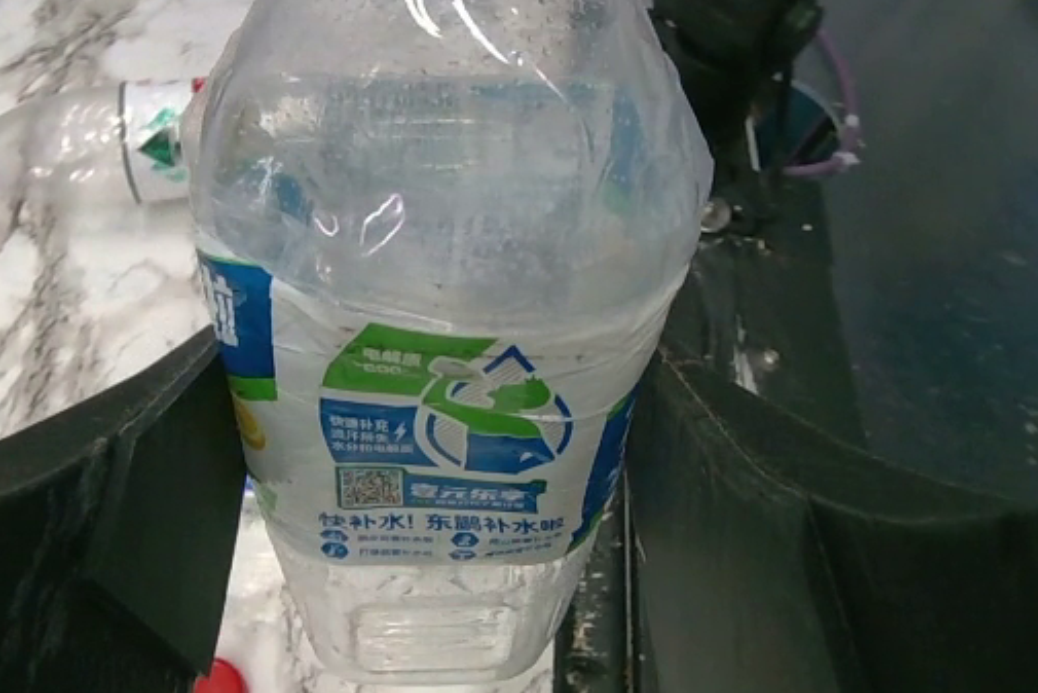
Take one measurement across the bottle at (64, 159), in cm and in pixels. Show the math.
Physical size ≈ 5.4 cm
Endpoints: (61, 92), (67, 197)
Size in the image = √((67 - 61)² + (197 - 92)²) = 105 px
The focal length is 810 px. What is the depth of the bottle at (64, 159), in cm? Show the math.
Depth = focal length · physical size / size in the image = 810 · 5.4 / 105 = 41.7 cm
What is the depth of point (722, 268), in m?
0.47
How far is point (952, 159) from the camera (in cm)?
54.5
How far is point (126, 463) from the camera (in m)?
0.09
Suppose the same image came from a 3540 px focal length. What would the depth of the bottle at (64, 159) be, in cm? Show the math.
Depth = focal length · physical size / size in the image = 3540 · 5.4 / 105 = 182.1 cm
